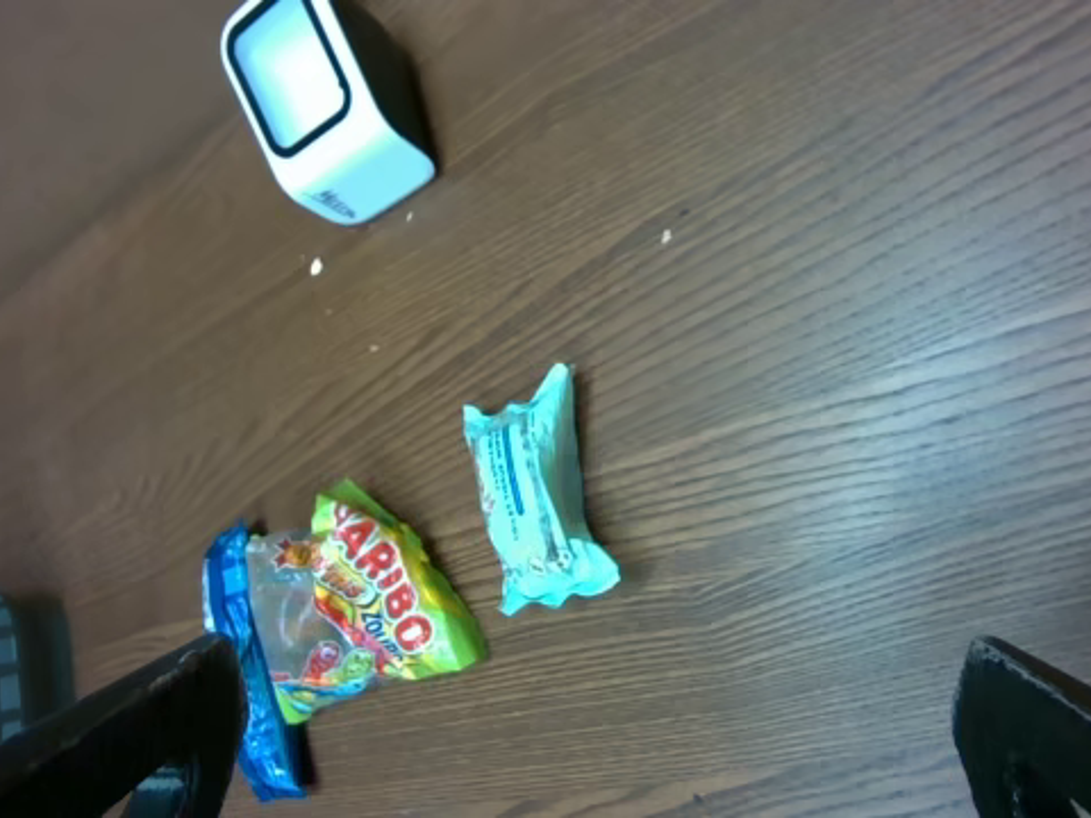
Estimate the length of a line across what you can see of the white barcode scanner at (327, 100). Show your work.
Physical span ≈ 10.6 cm
Edges: (257, 133), (408, 64)
Span in the image = √((408 − 257)² + (133 − 64)²) = 166 px
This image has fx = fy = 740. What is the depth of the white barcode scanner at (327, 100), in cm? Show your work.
Distance = focal length × physical span / span in the image = 740 × 10.6 / 166 = 47.3 cm
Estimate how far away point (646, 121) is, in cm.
40.5
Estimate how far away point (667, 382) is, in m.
0.39
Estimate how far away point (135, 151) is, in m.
0.62
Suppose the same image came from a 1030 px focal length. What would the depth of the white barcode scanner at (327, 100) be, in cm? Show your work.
Distance = focal length × physical span / span in the image = 1030 × 10.6 / 166 = 65.8 cm
